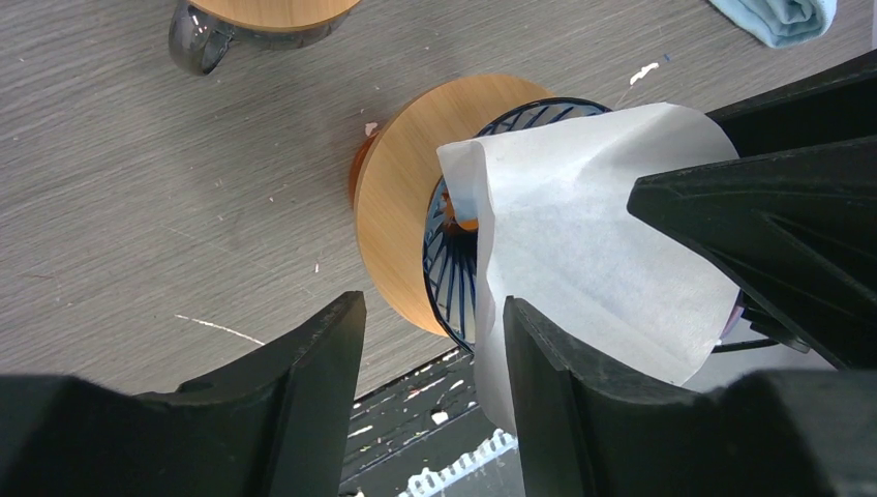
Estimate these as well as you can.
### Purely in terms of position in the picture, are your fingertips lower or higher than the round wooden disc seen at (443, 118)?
lower

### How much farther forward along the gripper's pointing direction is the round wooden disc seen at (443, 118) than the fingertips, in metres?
0.076

